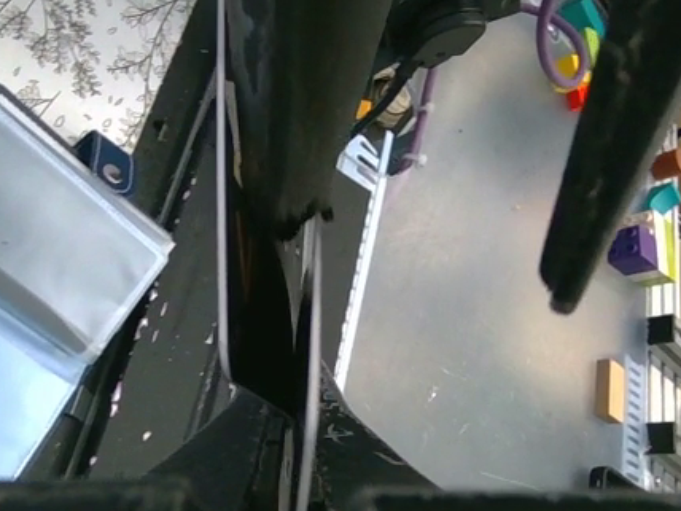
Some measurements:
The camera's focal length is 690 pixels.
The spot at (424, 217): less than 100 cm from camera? Yes
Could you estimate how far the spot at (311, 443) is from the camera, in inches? The spot at (311, 443) sits about 3.6 in away.
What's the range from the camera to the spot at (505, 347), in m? It's about 0.511 m away.
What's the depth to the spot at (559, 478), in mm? Roughly 524 mm from the viewpoint.
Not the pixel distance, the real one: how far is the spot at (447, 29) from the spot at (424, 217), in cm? About 16.9 cm apart.
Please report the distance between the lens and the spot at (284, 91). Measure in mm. It's 72 mm away.
